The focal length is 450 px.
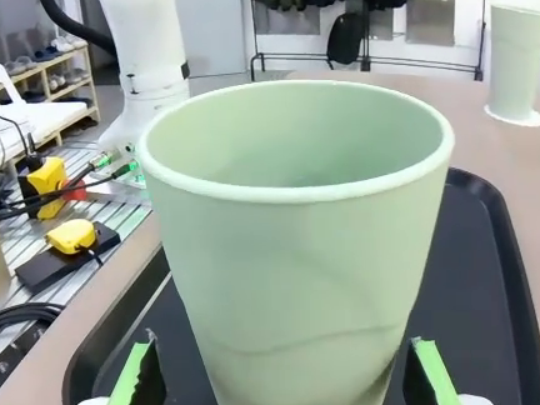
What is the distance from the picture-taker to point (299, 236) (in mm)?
91

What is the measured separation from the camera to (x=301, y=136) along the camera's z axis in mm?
159

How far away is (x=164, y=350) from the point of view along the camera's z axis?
0.26 m

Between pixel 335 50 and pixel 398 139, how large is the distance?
367.2 centimetres

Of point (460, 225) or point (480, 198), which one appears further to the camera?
point (480, 198)

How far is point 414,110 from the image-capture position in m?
0.13

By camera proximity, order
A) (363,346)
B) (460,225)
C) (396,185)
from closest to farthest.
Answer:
(396,185)
(363,346)
(460,225)

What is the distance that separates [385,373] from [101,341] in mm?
183

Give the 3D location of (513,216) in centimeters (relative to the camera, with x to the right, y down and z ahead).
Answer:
(21.6, 1.1, 36.4)

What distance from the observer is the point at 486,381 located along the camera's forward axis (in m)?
0.22

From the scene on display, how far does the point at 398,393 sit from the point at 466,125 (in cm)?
43.5

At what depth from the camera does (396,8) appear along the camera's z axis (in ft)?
11.43

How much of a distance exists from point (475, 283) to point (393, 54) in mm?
3745

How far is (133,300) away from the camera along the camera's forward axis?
11.28 inches

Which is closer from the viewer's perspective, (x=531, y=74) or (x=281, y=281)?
(x=281, y=281)

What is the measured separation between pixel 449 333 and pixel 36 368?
0.26m

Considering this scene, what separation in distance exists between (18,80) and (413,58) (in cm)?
308.4

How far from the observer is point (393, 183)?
0.09 meters

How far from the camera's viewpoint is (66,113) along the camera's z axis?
984 millimetres

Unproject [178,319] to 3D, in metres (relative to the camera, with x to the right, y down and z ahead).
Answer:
(-0.059, 0.074, 0.279)

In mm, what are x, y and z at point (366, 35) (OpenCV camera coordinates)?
(809, -1407, 3585)

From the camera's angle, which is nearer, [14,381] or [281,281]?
[281,281]

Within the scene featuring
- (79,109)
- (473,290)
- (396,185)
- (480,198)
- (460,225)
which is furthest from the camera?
(79,109)
